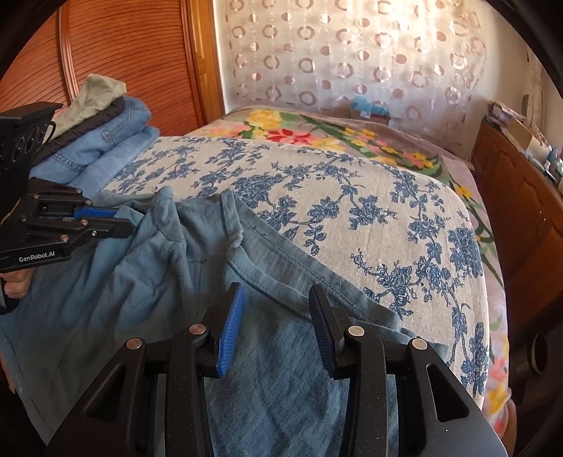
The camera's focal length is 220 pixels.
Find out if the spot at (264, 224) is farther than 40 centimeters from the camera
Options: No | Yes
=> No
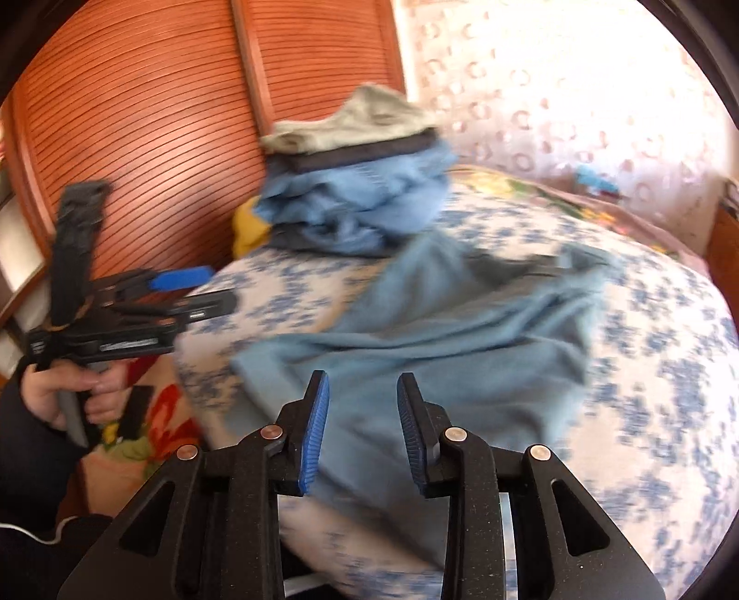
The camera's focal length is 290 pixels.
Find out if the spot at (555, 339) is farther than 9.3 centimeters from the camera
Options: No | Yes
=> Yes
